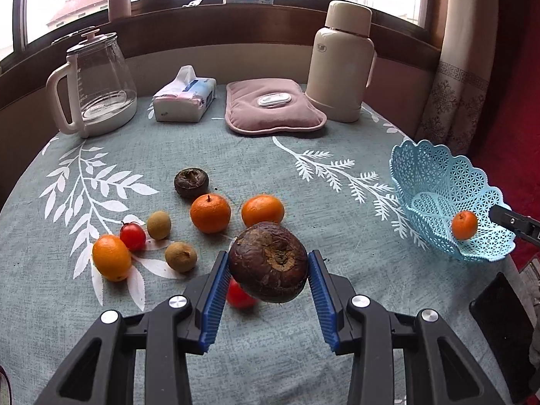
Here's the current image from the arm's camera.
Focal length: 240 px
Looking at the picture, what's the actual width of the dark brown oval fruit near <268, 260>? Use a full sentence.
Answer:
Side to side, the width of the dark brown oval fruit near <268, 260> is about 4.0 cm.
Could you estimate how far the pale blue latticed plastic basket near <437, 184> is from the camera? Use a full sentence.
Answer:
Measured from the camera, the pale blue latticed plastic basket near <437, 184> is 30.6 cm away.
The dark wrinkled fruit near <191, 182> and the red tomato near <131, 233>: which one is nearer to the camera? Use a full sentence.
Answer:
Looking at the dark wrinkled fruit near <191, 182> and the red tomato near <131, 233>, the camera sits closer to the red tomato.
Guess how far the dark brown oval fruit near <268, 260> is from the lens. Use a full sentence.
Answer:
The photo places the dark brown oval fruit near <268, 260> at a depth of 10.7 cm.
